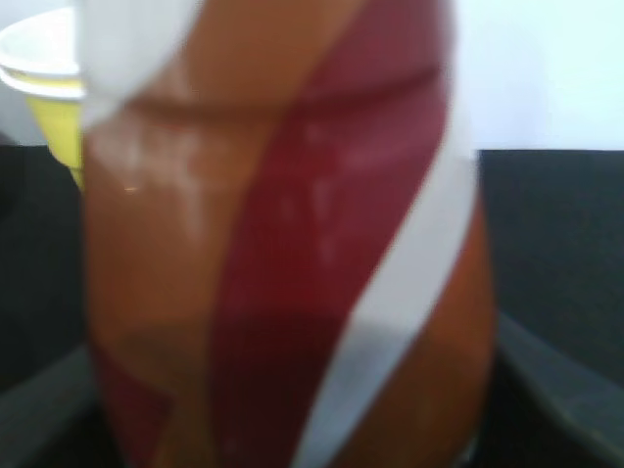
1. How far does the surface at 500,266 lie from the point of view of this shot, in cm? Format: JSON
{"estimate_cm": 20.8}
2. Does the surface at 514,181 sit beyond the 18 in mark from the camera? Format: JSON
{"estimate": false}
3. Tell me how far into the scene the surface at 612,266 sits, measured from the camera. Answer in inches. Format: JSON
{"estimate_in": 8.0}
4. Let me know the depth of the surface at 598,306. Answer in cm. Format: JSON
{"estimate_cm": 18.9}
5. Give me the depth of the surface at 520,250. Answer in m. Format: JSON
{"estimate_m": 0.215}
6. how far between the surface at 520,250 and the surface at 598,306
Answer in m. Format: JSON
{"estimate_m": 0.038}
